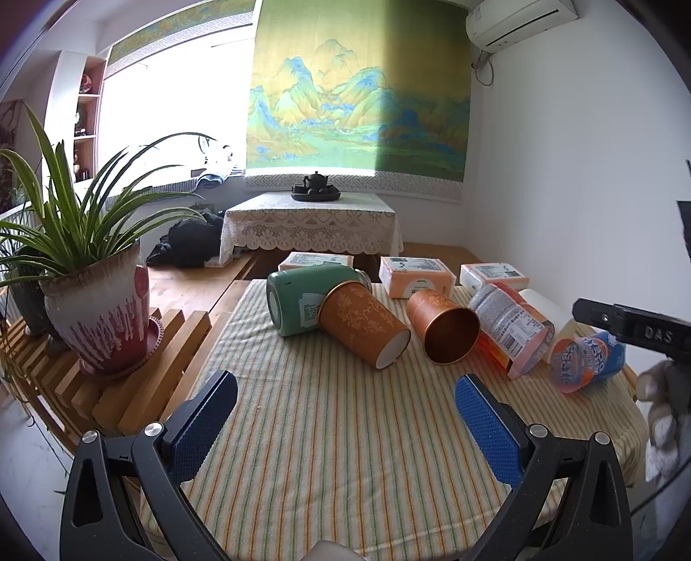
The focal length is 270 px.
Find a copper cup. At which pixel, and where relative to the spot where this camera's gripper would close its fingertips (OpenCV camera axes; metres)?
(444,330), offset (0.115, 0.008, 0.169)

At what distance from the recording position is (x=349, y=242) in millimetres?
1067

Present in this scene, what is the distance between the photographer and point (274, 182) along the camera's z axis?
1.55 metres

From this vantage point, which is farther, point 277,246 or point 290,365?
point 277,246

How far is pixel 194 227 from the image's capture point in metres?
1.17

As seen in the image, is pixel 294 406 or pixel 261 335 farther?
pixel 261 335

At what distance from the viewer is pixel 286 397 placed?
23.3 centimetres

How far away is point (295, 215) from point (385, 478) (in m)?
0.99

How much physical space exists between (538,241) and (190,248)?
173.7 cm

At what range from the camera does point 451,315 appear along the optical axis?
11.60 inches

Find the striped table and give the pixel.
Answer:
(329, 440)

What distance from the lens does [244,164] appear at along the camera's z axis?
1531mm

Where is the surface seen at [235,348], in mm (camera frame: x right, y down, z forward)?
(-131, 62, 287)

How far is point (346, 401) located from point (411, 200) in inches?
65.13

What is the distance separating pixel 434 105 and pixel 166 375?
187.8 cm

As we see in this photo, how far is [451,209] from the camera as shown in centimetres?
168.4

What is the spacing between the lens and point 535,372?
10.57 inches

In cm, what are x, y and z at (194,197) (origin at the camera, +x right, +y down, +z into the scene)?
(-106.1, -67.1, 153.9)

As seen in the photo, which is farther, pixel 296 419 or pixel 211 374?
pixel 211 374
